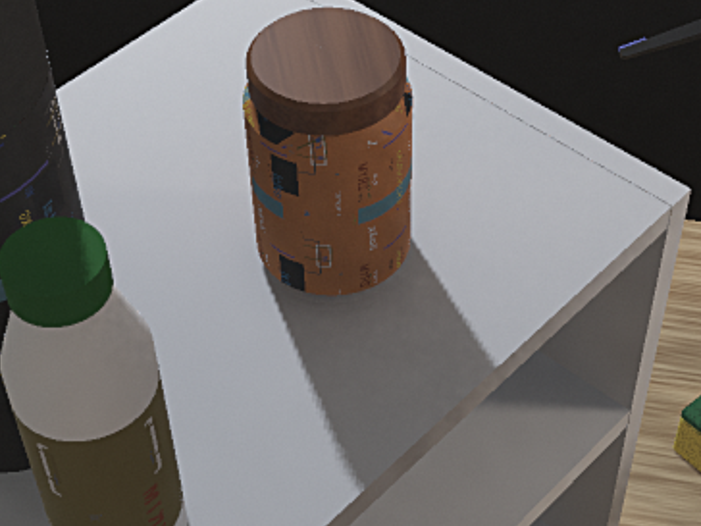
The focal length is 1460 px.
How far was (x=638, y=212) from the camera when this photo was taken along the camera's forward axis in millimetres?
601

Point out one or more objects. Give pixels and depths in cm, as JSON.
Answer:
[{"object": "bottle", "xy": [89, 403], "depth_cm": 41.8}, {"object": "jar", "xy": [330, 149], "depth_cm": 51.1}]

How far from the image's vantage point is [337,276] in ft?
1.831

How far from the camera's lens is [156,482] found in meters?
0.462

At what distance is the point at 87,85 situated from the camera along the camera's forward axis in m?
0.662

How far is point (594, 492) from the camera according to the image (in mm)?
772

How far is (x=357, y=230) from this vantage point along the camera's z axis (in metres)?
0.541
